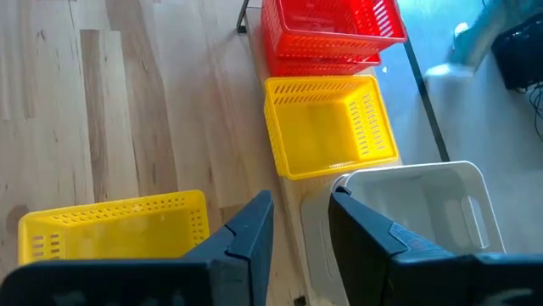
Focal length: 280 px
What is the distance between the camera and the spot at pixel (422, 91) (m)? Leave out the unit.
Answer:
1.882
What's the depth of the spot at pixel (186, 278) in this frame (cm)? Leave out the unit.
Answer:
3.5
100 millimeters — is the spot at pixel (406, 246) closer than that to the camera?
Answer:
Yes
